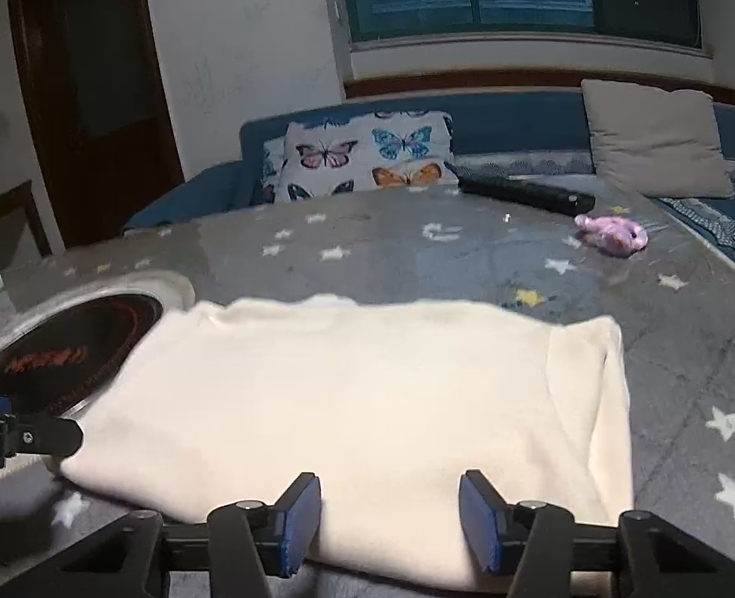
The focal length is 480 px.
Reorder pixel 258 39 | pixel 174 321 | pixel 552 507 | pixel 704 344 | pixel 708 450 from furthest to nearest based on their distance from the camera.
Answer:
1. pixel 258 39
2. pixel 174 321
3. pixel 704 344
4. pixel 708 450
5. pixel 552 507

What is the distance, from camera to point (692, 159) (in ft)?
4.95

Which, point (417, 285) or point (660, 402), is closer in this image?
point (660, 402)

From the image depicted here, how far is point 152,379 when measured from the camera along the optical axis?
238 millimetres

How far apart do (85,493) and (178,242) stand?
16.04 inches

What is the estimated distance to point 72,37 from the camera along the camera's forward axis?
2.00 m

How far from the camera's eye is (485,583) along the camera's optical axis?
12.9 cm

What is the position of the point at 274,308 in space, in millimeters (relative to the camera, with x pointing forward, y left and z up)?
(291, 56, -5)

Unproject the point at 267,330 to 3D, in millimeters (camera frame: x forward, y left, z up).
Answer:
(272, 57, -17)

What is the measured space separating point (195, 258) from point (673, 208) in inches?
62.93

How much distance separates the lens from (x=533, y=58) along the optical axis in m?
2.15

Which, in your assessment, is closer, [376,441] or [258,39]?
[376,441]

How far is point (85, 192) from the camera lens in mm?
2339

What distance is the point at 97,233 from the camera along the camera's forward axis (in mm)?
2417

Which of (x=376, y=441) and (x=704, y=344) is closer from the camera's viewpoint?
(x=376, y=441)

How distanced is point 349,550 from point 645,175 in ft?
6.00

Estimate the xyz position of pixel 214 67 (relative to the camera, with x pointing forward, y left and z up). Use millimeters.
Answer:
(1886, 671, 1035)

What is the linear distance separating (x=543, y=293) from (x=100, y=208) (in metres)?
2.65

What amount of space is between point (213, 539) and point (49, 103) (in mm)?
2830

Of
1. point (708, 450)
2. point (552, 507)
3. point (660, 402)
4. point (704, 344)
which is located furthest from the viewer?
point (704, 344)

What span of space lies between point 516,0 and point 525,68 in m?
0.61

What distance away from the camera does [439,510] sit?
0.15 metres

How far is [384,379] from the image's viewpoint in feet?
0.69
